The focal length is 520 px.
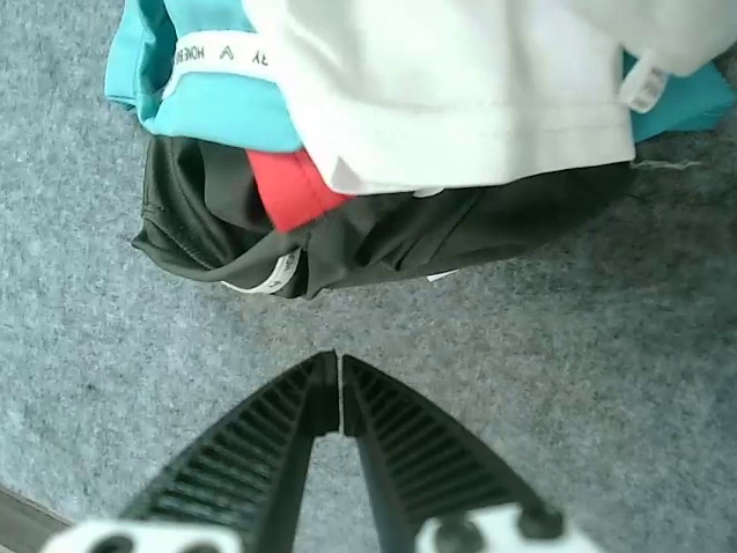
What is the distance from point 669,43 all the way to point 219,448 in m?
0.124

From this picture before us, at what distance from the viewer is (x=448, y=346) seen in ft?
0.726

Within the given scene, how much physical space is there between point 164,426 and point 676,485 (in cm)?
22.8

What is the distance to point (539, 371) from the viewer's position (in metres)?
0.212

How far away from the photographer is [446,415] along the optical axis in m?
0.105

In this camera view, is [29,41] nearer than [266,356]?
No

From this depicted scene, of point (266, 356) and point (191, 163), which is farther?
point (266, 356)

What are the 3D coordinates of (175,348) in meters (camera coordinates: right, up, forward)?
(-0.095, -0.036, 0.257)

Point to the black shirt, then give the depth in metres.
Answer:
[381, 236], 0.196 metres

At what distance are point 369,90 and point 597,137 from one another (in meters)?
0.070

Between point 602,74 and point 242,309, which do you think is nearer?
point 602,74

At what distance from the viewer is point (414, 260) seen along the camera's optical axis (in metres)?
0.202

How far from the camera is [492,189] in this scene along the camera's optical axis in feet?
0.639

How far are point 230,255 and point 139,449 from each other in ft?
0.397

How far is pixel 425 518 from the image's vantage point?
0.079 m

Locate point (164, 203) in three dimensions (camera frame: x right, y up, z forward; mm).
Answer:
(-87, 31, 223)

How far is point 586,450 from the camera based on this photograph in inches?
8.23

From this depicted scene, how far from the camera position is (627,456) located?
0.204m
